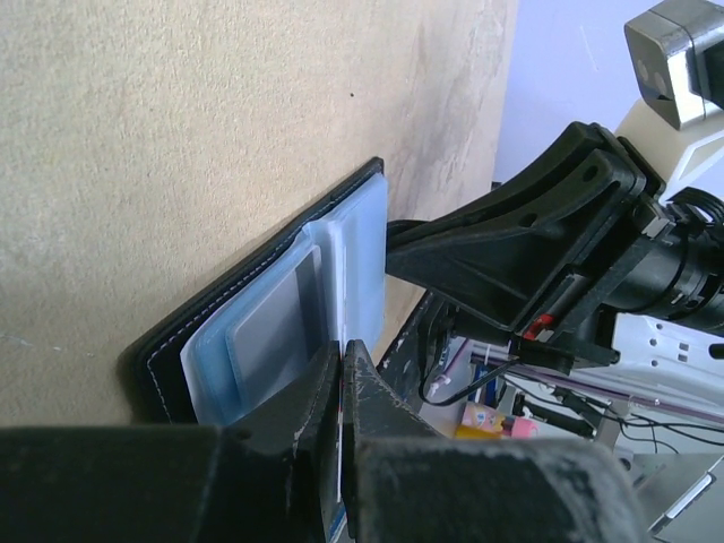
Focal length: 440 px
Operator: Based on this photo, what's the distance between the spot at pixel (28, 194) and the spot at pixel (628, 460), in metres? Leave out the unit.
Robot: 0.915
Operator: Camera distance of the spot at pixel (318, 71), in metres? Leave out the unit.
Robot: 0.155
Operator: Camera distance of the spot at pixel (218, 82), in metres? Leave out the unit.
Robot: 0.113
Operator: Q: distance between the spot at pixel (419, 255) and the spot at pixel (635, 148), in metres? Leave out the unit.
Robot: 0.116
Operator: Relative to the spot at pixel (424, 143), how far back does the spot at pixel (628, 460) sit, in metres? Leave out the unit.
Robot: 0.461
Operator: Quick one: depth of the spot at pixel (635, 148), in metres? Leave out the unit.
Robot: 0.209
